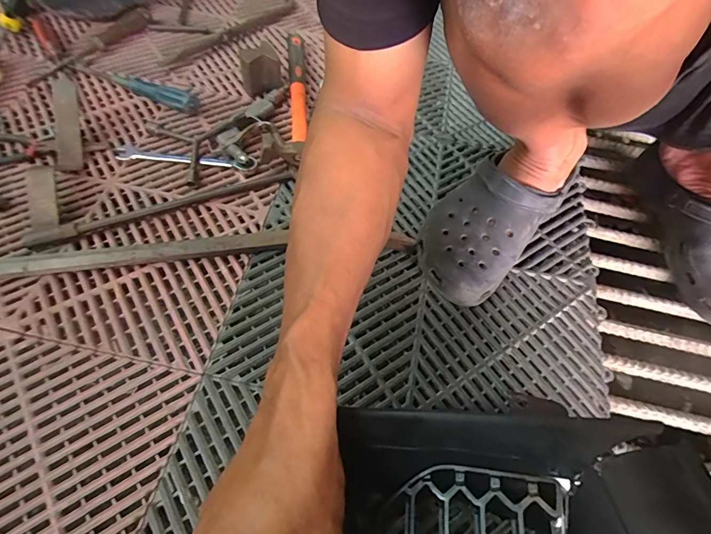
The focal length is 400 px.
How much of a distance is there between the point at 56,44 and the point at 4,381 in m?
0.56

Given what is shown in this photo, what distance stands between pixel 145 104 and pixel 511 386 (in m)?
0.61

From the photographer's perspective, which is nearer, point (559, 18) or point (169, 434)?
point (559, 18)

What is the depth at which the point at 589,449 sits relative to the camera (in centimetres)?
26.8

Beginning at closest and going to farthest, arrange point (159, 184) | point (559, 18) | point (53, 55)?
1. point (559, 18)
2. point (159, 184)
3. point (53, 55)

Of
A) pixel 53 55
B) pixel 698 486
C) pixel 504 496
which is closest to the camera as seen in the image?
pixel 698 486

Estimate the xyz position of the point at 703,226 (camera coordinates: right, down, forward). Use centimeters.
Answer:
(42.3, -4.9, 48.7)

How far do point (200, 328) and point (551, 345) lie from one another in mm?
374

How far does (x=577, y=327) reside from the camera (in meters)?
0.45

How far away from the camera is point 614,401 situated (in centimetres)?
42.3

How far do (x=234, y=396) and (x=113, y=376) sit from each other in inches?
4.53

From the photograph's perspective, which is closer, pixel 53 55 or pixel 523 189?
pixel 523 189

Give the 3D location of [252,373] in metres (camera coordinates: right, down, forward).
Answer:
(-0.100, 0.103, 0.389)

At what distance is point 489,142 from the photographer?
0.59 m

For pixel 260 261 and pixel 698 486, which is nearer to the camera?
pixel 698 486

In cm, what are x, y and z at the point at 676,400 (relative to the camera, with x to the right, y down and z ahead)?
(44.1, 18.4, 55.0)

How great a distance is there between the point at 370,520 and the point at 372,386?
0.11m

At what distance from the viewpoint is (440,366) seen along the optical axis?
0.41 m

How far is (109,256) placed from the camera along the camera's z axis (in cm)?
42.3

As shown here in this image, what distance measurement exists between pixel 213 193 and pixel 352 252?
11.38 inches

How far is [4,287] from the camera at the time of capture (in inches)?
16.55

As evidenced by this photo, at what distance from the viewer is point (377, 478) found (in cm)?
31.4

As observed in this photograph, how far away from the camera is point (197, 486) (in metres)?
0.34
